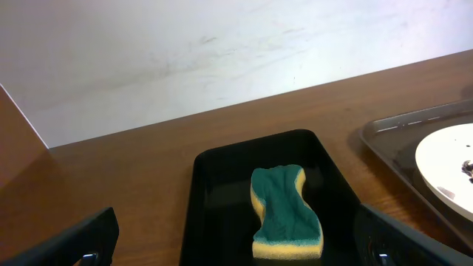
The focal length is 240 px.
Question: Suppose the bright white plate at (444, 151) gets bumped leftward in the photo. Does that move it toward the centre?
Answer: yes

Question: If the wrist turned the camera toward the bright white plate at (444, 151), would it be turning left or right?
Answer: right

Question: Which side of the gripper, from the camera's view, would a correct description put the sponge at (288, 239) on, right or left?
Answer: right

